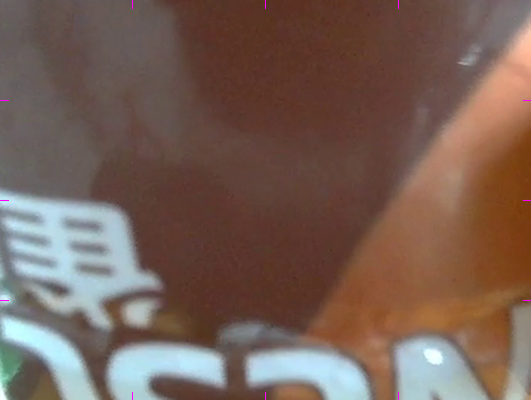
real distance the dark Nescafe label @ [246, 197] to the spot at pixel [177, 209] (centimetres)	0.5
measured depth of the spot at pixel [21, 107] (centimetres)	4.5
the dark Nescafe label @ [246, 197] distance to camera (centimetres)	4.5
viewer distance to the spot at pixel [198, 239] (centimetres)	4.6
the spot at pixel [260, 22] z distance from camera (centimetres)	4.0
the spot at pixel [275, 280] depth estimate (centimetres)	4.7
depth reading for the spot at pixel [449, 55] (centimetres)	4.1
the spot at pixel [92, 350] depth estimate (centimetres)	5.2
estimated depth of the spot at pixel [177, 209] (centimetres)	4.5
